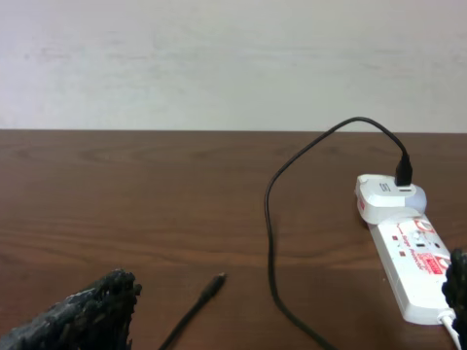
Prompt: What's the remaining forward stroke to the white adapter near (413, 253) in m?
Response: Counting only the direction the gripper points, the white adapter near (413, 253) is ahead of the jaw tips by 0.159 metres.

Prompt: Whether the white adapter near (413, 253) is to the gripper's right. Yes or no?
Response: Yes.

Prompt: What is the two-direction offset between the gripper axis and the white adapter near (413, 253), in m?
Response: To center the white adapter near (413, 253) on the tool axis, the gripper moves 0.122 metres to the right and 0.113 metres down.

